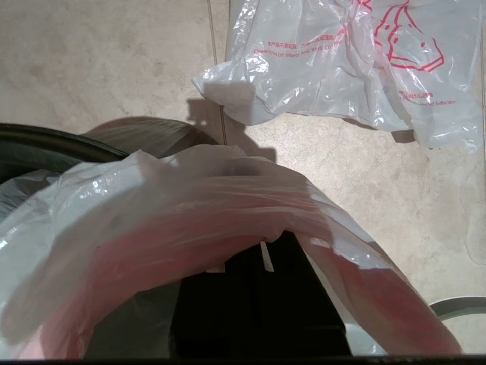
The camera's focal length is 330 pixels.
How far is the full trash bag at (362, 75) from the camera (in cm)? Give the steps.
Physical span ≈ 25.7 cm
Edges: (199, 75), (473, 75)
Span in pixels = 473 − 199 = 274 px
Depth = focal length × physical span / span in pixels = 330 × 25.7 / 274 = 31.0 cm
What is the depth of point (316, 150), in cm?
39.7
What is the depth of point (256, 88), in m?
0.30
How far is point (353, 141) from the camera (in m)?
0.39
